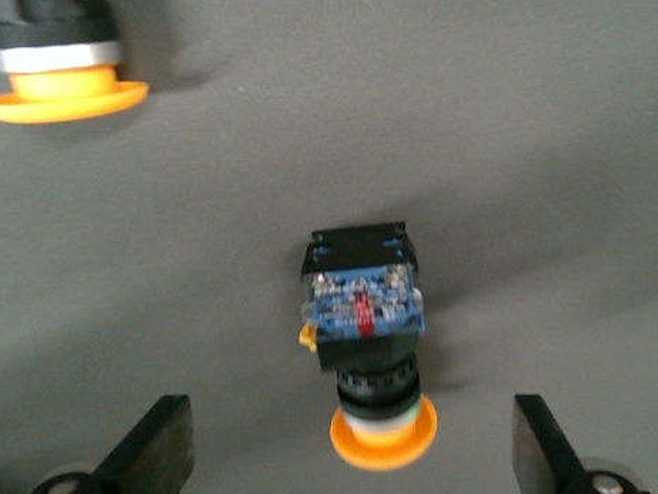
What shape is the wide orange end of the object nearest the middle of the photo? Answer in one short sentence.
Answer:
It is round, like a disc.
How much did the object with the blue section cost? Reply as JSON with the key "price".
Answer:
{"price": "can't tell from the photo"}
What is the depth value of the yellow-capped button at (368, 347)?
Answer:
0.175 m
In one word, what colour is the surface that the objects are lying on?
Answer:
Gray
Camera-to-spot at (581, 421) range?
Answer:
0.221 m
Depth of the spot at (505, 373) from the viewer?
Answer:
0.211 m
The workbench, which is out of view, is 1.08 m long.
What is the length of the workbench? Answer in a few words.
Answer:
1.08 m long
